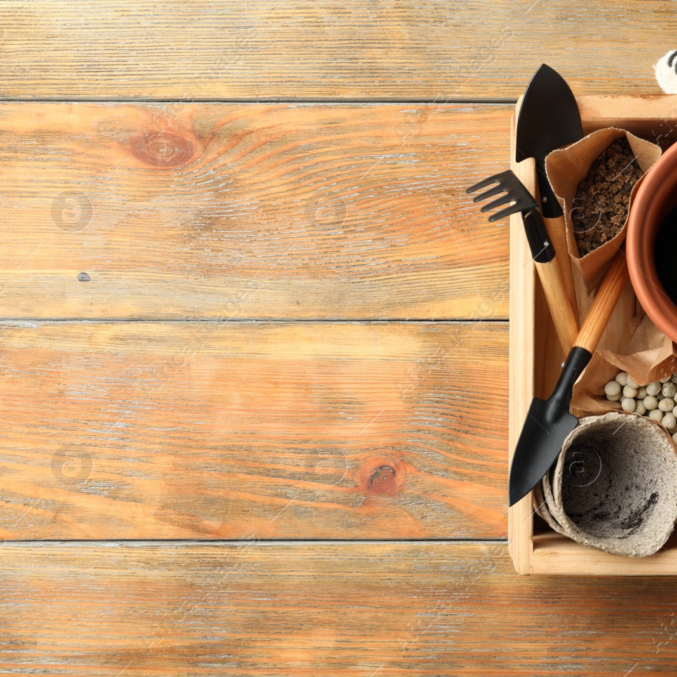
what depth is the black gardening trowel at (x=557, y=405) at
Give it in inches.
Around 25.4 in.
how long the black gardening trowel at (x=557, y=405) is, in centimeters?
Around 21.9 cm.
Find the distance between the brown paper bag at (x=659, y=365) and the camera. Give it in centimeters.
Around 66.7 cm.
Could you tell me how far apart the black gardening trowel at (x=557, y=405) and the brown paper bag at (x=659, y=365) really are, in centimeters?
Around 9.4 cm.
